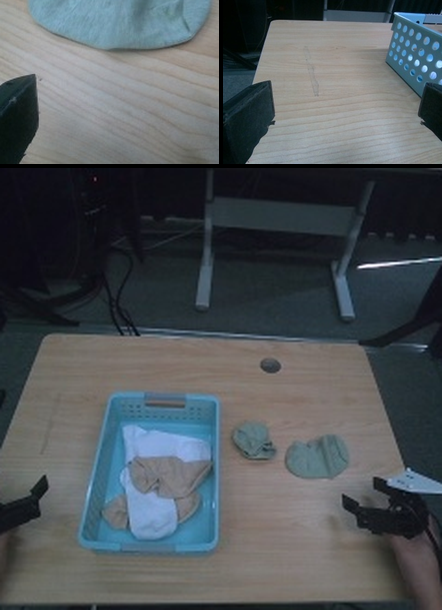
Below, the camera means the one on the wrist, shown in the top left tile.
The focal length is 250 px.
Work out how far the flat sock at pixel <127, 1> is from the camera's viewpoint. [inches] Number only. 6
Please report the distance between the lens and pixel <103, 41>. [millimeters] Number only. 163
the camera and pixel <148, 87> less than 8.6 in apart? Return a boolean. true
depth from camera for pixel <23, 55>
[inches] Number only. 6
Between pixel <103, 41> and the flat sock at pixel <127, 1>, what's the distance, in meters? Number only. 0.03
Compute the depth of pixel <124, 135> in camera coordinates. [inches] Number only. 5
